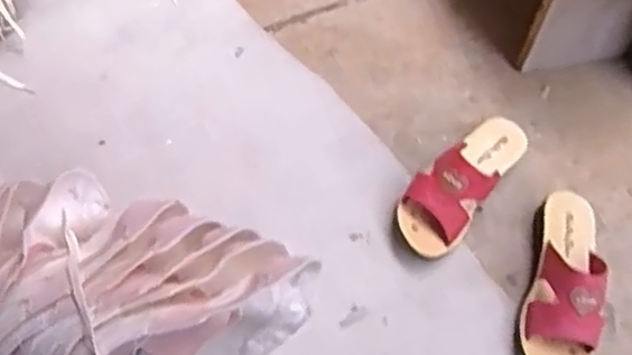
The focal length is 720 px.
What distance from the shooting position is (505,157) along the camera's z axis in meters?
0.98

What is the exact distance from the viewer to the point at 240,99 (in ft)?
3.23

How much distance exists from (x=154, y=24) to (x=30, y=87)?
0.20 m

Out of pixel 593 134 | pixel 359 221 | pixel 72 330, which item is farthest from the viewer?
pixel 593 134

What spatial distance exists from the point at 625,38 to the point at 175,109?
0.65m

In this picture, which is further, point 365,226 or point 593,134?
point 593,134

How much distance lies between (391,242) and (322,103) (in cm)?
21.9

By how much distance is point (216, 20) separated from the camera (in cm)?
103.0

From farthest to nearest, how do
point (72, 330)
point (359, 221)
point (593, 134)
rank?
point (593, 134) > point (359, 221) > point (72, 330)

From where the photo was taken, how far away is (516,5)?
1.13 meters

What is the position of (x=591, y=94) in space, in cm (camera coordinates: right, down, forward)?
(38.7, -12.1, 108.9)

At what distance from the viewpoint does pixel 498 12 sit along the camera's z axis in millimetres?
1121

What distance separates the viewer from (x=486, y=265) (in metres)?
0.96

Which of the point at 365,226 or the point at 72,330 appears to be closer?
the point at 72,330

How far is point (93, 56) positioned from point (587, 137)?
69.8 cm

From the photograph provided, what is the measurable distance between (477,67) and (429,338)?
0.41m

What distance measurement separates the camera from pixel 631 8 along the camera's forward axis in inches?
41.15

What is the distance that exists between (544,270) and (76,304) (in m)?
0.59

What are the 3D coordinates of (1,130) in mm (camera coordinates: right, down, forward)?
(-420, -62, 918)

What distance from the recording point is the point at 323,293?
89.9 cm

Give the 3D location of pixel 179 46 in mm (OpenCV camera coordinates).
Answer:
(-196, -189, 1015)

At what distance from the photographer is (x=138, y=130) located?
3.144 ft

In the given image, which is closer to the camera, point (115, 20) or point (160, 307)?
point (160, 307)
